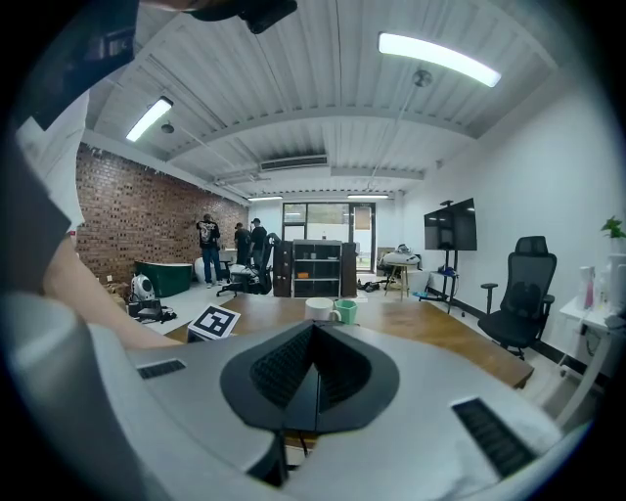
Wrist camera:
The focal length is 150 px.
From the camera's point of view, is the surface at (x=365, y=214) more than 2 m away? Write 1 for yes and 0 for no.
1
Estimate the distance between the camera and the surface at (x=369, y=237). Measure in meters. A rough figure will do.
about 4.2 m
Compute the depth of the surface at (x=316, y=292) in camera coordinates. Measure in meters. A rough figure will do.
about 2.5 m
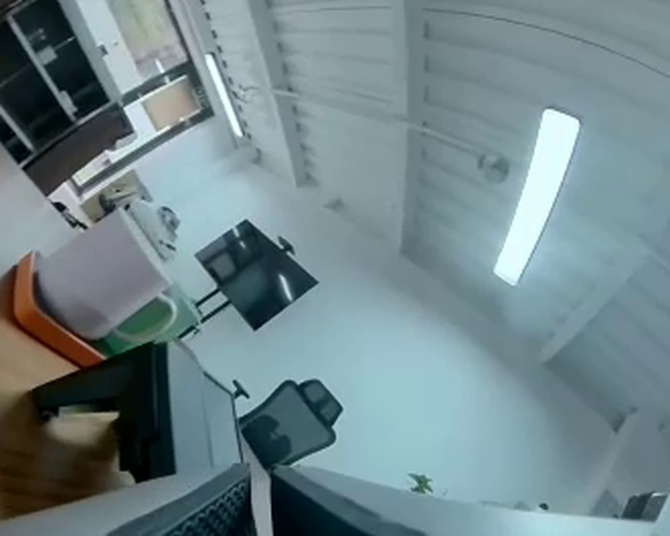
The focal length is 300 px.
From the camera's point of view, is the surface at (x=533, y=482) more than 6 m away? Write 1 for yes and 0 for no.
0
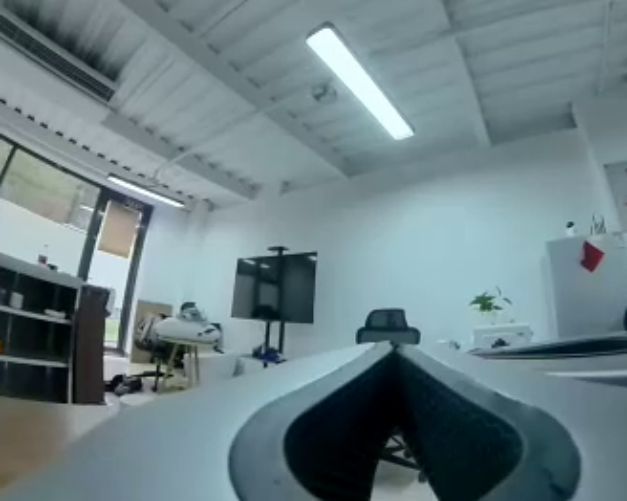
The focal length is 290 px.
From the camera's point of view, is the surface at (x=578, y=100) more than 4.7 m away? Write 1 for yes and 0 for no.
0
